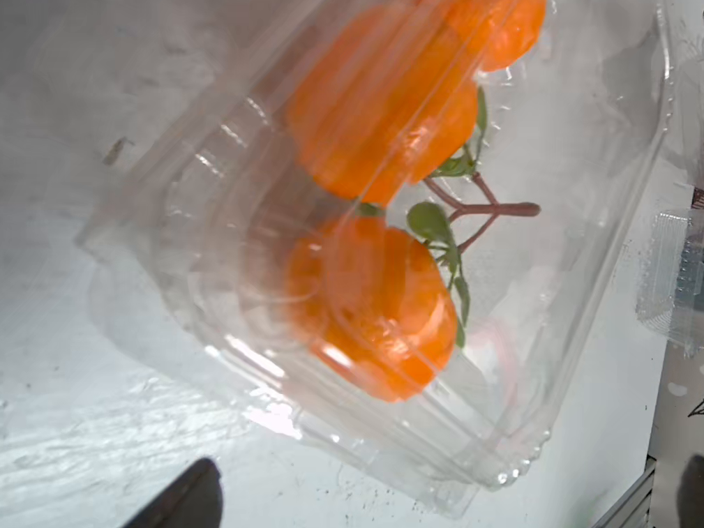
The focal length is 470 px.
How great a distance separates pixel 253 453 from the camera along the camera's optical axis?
197 mm

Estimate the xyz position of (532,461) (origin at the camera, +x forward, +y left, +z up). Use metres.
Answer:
(0.364, -0.144, -0.144)

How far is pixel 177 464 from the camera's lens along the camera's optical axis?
17.9 cm

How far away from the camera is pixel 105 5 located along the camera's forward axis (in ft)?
0.440

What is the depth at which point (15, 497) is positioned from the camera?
6.00 inches

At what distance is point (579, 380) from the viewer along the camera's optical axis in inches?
15.66

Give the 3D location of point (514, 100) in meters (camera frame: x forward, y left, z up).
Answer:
(0.256, -0.096, 0.090)

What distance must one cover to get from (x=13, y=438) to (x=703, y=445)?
0.766 metres

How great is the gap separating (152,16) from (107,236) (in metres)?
0.059

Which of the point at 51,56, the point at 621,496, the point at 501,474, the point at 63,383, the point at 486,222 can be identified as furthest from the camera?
the point at 621,496

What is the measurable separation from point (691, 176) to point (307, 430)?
583 mm

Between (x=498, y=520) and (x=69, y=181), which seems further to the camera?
(x=498, y=520)

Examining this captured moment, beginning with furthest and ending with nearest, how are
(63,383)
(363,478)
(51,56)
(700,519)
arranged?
(363,478), (63,383), (51,56), (700,519)

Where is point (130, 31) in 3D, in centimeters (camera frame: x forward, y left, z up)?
(13.9, 5.9, 6.1)

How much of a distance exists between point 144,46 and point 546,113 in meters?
0.234

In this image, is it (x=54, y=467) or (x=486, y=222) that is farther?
(x=486, y=222)

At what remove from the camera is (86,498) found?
0.163 meters

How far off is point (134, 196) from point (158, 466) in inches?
3.24

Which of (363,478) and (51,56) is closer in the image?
(51,56)

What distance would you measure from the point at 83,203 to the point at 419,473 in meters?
0.208

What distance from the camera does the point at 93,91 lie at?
0.451ft

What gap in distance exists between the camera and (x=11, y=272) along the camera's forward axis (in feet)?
0.454

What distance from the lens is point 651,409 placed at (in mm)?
580
